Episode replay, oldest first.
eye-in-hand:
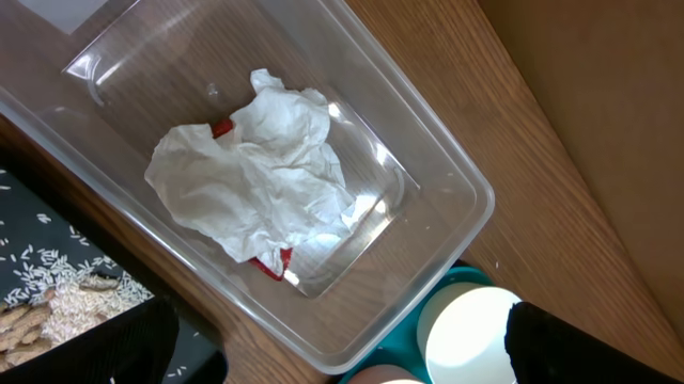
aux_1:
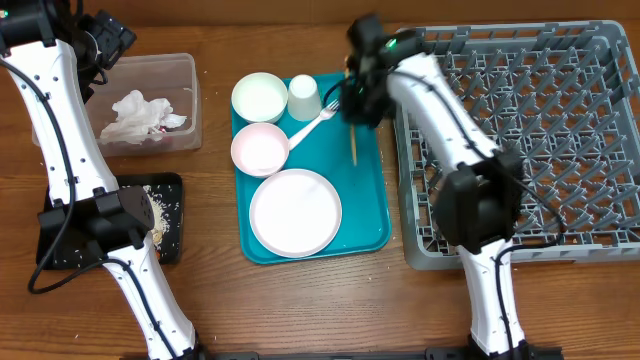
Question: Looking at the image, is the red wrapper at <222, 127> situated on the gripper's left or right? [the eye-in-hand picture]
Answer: left

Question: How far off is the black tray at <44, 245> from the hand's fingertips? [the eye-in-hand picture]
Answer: 301 millimeters

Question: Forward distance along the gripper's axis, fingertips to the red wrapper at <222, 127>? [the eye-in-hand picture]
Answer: 199 millimeters

